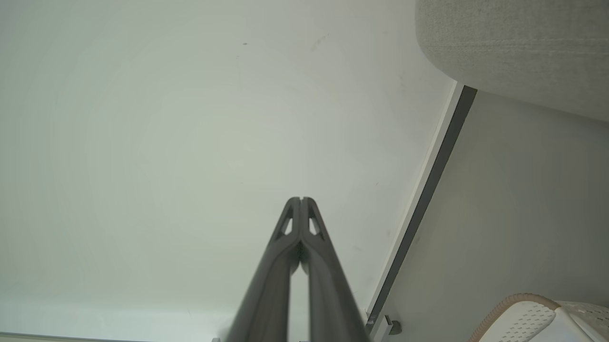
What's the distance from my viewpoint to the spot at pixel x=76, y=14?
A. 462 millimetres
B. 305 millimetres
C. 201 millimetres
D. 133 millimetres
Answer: A.
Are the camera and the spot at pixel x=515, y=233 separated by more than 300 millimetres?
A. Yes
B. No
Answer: A.
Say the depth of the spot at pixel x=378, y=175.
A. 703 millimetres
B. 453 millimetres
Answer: A.
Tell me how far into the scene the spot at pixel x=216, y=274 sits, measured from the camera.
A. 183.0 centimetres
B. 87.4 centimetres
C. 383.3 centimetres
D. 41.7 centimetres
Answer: B.
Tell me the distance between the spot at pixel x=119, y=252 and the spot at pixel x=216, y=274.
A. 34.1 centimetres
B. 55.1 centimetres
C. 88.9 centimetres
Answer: A.
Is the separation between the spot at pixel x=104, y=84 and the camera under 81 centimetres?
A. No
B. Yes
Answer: B.
